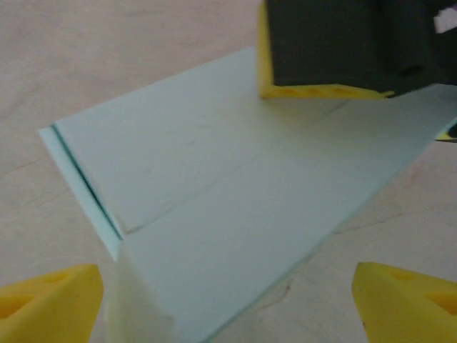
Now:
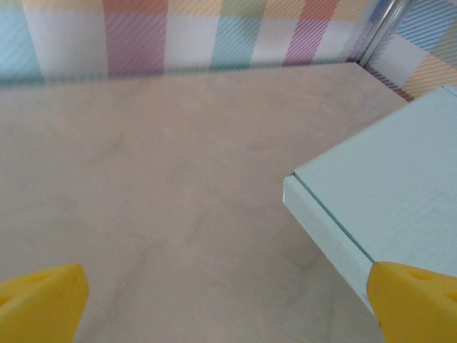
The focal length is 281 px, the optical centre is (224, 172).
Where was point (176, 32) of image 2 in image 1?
out of view
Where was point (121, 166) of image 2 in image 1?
out of view
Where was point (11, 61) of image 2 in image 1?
out of view
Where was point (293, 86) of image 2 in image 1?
out of view
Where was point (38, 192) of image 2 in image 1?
out of view
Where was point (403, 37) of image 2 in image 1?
out of view
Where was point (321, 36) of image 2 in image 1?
out of view
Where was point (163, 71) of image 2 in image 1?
out of view
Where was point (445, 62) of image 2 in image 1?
out of view
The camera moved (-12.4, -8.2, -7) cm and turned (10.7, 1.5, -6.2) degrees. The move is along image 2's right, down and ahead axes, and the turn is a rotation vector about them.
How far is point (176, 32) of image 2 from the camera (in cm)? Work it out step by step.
Same point in image 1: out of view, so can't triangulate
Depth by eye: about 42.8 cm
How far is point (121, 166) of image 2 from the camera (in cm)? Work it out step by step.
Same point in image 1: out of view, so can't triangulate
Depth by eye: about 30.2 cm
